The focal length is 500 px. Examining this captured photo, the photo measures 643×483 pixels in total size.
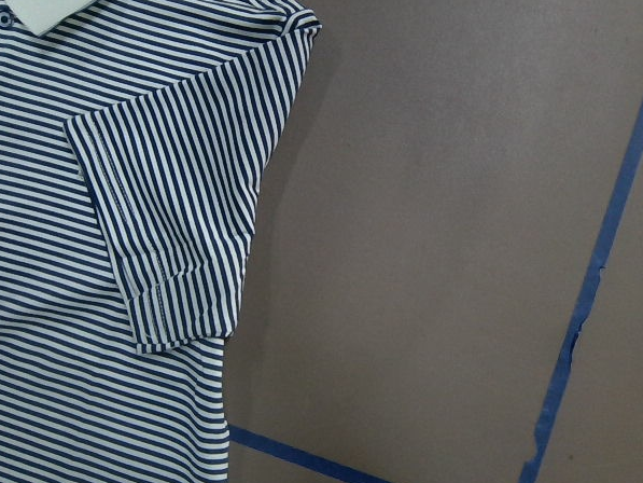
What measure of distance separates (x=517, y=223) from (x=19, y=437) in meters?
0.344

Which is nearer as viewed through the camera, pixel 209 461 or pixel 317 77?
pixel 209 461

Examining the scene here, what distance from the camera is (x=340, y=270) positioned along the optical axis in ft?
1.059

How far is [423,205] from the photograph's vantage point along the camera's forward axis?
323 millimetres

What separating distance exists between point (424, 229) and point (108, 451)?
0.800 ft

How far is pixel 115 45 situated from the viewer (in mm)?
331

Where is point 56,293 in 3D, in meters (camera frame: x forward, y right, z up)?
(0.317, -0.170, -0.033)

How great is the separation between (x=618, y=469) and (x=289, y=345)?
8.65 inches

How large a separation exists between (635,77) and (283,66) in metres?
0.228

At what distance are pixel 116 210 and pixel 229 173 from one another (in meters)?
0.077

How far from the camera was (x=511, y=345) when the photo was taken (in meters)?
0.317

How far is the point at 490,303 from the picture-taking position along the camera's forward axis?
0.319 metres

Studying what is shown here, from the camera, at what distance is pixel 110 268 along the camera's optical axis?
1.037 ft

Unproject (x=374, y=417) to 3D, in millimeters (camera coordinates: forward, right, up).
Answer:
(317, 33, -112)

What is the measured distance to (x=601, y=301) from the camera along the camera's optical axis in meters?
0.317

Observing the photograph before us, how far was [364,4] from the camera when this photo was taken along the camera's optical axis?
0.332 metres

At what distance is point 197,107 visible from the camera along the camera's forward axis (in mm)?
324

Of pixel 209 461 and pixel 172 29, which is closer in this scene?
pixel 209 461

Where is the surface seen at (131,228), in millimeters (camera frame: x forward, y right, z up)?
(317, -121, 9)

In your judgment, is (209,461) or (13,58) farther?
(13,58)

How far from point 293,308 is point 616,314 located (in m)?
0.204
